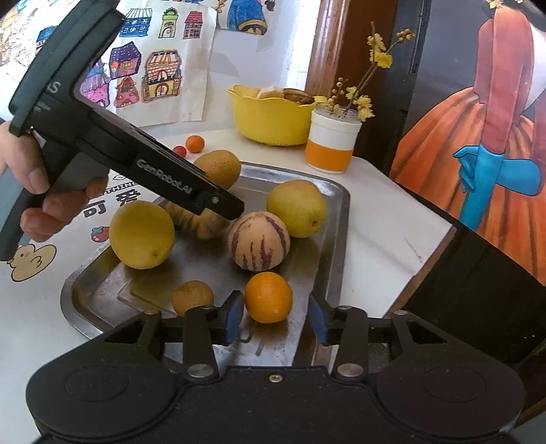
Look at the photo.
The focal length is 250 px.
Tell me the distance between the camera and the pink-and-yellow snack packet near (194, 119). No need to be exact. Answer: I can't answer that: there isn't a pink-and-yellow snack packet in the photo.
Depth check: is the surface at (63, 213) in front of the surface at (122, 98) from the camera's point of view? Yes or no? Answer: yes
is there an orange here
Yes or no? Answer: yes
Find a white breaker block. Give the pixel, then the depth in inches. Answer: This photo doesn't show any white breaker block.
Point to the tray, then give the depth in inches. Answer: (337, 218), 11 inches
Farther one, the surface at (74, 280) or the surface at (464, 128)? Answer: The surface at (464, 128), it's more distant.
